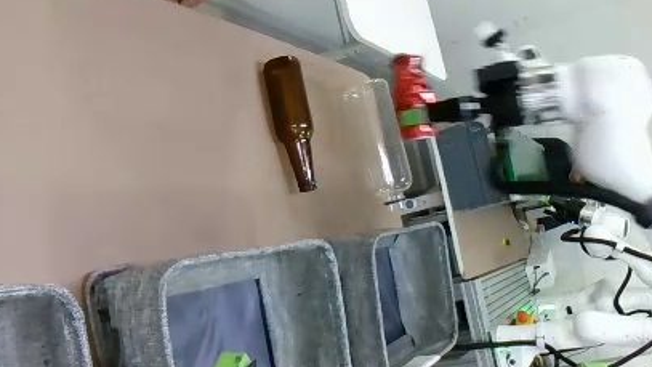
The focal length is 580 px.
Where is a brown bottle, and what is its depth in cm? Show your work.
Position in the image: (284, 79)
Edges: (279, 58), (307, 192)
Span in the image = √((307 − 279)² + (192 − 58)²) = 137 px
Actual span ≈ 19.7 cm
Distance from the camera = focal length × actual span / span in the image = 580 × 19.7 / 137 = 83.4 cm
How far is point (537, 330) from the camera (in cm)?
233.8
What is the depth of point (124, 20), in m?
0.589
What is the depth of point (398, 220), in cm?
115.0
